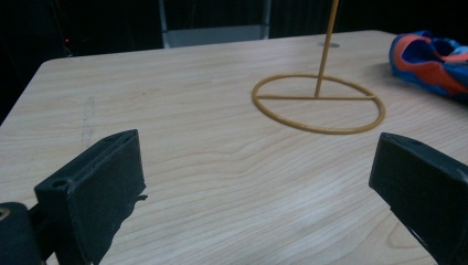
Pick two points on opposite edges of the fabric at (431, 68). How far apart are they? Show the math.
Physical size ≈ 7.2 cm
Edges: (424, 88), (442, 39)
Size in pixels = sqrt((442 - 424)^2 + (88 - 39)^2) = 52 px
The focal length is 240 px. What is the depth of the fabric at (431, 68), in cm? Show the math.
Distance from the camera = focal length * physical size / size in pixels = 240 * 7.2 / 52 = 33.2 cm
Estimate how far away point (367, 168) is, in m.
0.20
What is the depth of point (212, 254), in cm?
13.4
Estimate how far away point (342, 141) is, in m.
0.23
